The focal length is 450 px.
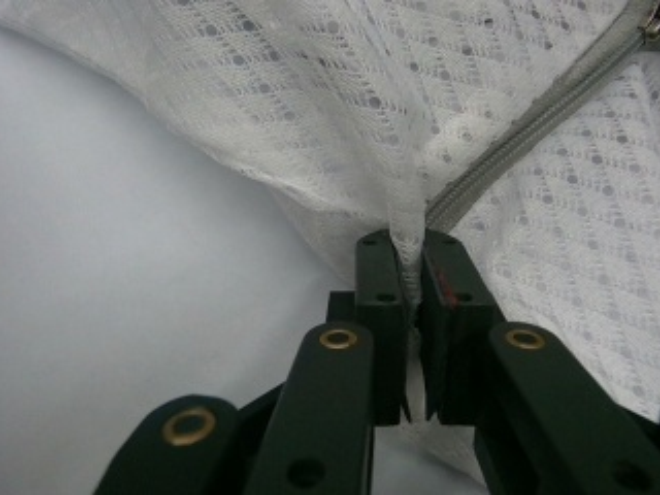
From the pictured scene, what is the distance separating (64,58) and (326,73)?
124 mm

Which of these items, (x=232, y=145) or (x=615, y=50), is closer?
(x=232, y=145)

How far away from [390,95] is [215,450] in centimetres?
6.4

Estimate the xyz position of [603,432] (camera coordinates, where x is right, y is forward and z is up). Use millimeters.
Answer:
(27, 42, -18)

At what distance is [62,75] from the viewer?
0.513 ft

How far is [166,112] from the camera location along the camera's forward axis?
10.1 cm

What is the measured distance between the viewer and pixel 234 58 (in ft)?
0.304

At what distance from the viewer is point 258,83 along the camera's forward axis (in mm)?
92

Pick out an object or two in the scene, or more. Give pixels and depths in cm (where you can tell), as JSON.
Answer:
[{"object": "zipper", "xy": [531, 124], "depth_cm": 12.5}, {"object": "mesh", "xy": [566, 207]}]

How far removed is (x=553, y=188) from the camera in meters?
0.119

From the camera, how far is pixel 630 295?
0.108m

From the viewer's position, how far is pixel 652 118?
0.125m

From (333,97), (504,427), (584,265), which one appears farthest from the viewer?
(584,265)

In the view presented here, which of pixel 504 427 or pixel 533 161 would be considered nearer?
pixel 504 427

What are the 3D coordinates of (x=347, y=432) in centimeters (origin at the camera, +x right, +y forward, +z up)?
(0.2, 4.5, -1.9)

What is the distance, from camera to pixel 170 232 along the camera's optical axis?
128 millimetres

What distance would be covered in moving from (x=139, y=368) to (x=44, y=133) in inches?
3.35

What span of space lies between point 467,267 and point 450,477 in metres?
0.049
